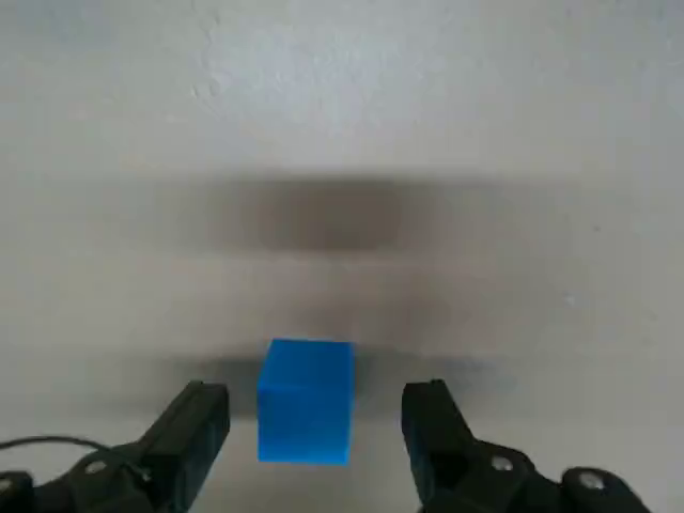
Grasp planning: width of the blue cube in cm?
3.3
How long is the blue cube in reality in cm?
4.7
